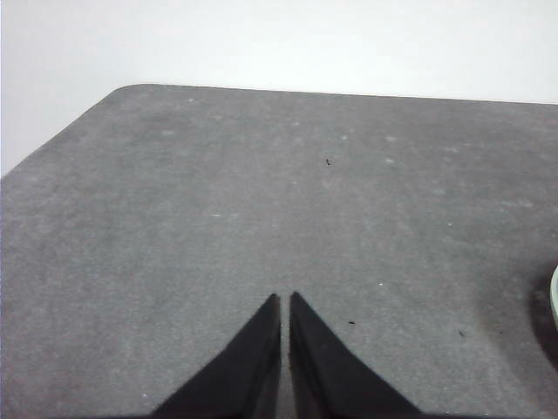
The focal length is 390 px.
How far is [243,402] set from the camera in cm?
7.0

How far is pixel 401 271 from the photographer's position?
1.040 feet

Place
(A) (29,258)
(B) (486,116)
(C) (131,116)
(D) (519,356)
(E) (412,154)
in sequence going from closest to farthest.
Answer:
(D) (519,356), (A) (29,258), (E) (412,154), (C) (131,116), (B) (486,116)

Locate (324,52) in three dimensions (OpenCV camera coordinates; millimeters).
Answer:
(66, -266, 672)

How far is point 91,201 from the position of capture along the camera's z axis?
383mm

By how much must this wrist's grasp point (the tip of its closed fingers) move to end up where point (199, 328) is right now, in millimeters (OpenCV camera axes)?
(-58, 48, 137)

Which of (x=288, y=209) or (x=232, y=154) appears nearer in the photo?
(x=288, y=209)

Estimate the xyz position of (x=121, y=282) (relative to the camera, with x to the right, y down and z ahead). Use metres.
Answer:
(-0.121, 0.053, 0.293)

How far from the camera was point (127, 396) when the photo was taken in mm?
219

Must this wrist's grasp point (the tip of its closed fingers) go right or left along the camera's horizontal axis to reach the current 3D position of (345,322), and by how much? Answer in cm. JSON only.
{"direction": "right", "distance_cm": 4.0}

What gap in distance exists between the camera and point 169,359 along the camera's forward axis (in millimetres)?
240

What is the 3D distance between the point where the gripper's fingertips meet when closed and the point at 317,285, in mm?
180

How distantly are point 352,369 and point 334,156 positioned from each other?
16.82 inches

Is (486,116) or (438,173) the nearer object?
(438,173)

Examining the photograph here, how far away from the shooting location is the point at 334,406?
0.068 metres

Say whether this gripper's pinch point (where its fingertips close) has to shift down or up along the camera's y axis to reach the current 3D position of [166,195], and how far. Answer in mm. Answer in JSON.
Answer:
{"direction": "up", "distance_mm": 45}

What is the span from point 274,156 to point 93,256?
0.791ft

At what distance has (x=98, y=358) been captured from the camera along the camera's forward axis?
9.39 inches

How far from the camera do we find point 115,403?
216mm

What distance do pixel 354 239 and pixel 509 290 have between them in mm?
124

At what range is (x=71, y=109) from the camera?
723mm

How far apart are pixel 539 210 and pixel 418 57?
377 millimetres

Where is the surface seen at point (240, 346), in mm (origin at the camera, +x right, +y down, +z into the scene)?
(-10, 31, 89)

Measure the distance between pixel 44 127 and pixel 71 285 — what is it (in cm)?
57.9

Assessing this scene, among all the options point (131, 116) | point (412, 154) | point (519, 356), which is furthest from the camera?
point (131, 116)

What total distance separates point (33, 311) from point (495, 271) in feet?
1.129

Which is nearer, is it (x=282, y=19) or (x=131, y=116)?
(x=131, y=116)
